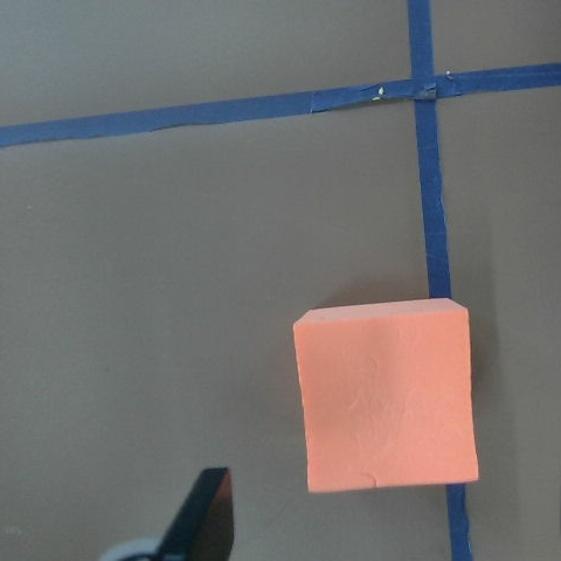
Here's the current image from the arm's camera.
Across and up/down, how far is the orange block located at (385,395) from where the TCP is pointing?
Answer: left by 0.1 centimeters, up by 1.7 centimeters
